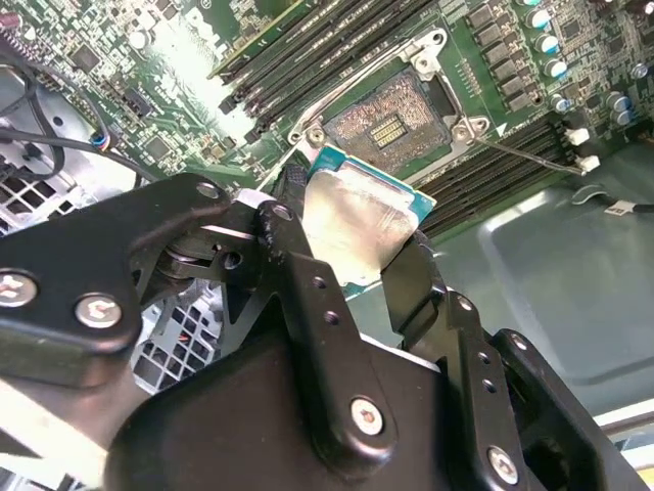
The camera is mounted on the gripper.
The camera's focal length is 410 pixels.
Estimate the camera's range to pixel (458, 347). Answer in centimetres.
9.4cm from the camera.

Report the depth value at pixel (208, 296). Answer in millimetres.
336mm, roughly.

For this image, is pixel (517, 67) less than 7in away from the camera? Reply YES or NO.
NO

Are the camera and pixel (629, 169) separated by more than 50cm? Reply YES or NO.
NO

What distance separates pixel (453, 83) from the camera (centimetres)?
22.2cm or so.

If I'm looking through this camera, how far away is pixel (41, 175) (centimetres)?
It's about 26.8cm away.

